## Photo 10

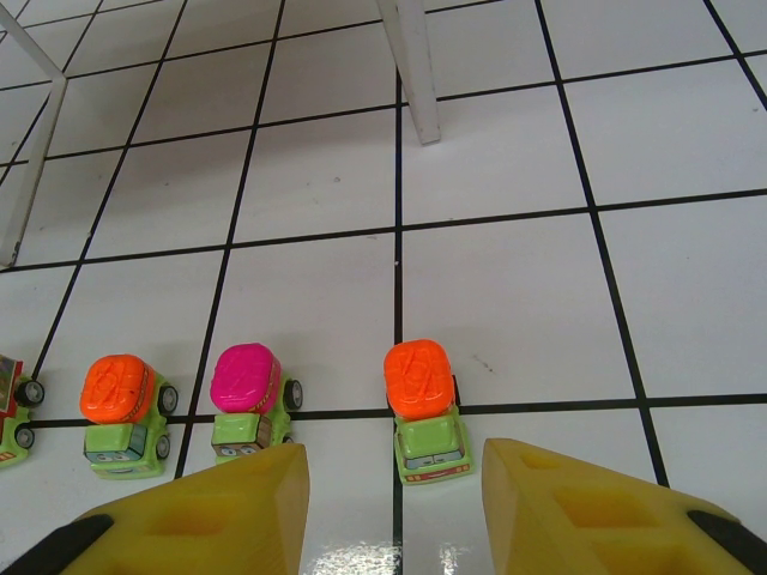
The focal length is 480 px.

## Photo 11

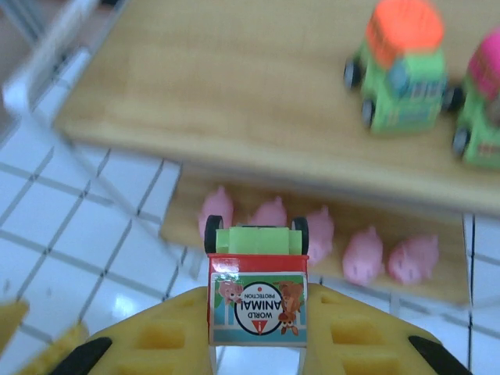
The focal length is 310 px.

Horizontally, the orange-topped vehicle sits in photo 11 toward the right.
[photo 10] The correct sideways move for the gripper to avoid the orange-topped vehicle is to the right.
